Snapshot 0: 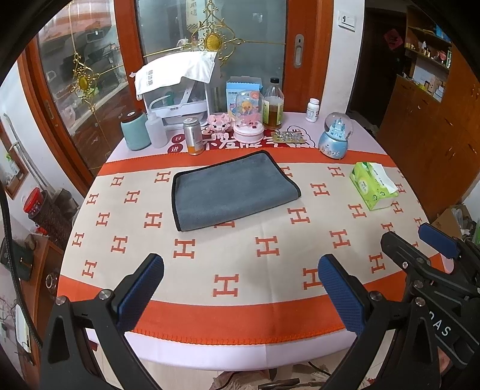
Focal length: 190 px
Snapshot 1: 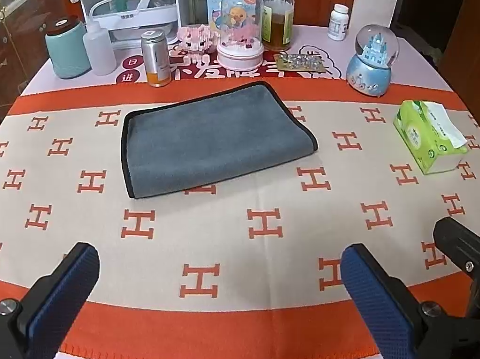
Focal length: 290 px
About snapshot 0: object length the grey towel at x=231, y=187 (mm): 297
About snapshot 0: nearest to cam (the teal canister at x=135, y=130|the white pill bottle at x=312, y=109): teal canister
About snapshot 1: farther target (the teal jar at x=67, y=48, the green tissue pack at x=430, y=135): teal jar
